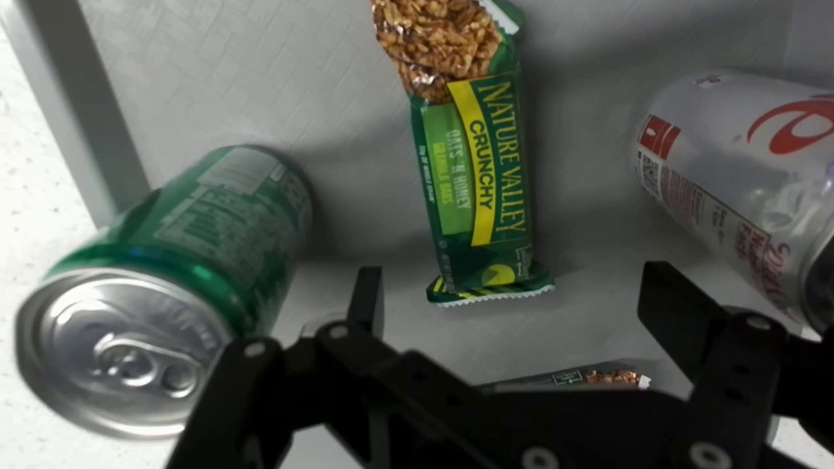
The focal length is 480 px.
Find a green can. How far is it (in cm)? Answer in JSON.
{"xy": [176, 286], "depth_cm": 11.1}
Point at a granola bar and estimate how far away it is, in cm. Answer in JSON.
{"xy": [476, 169], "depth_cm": 18.3}
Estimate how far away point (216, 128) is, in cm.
19.8
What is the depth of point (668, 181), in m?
0.17
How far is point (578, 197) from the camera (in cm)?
21.1
